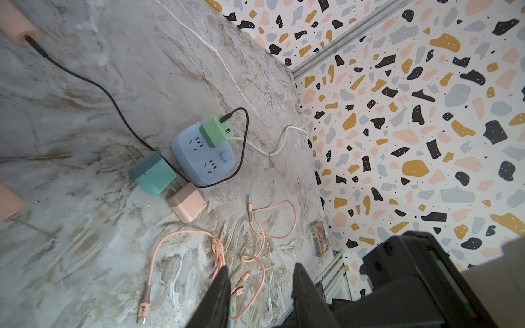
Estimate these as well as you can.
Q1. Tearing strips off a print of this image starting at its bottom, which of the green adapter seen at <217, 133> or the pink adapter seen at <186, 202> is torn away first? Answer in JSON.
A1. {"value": "the pink adapter"}

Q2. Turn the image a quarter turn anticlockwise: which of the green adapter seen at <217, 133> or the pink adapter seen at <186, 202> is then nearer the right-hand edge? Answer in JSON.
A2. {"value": "the pink adapter"}

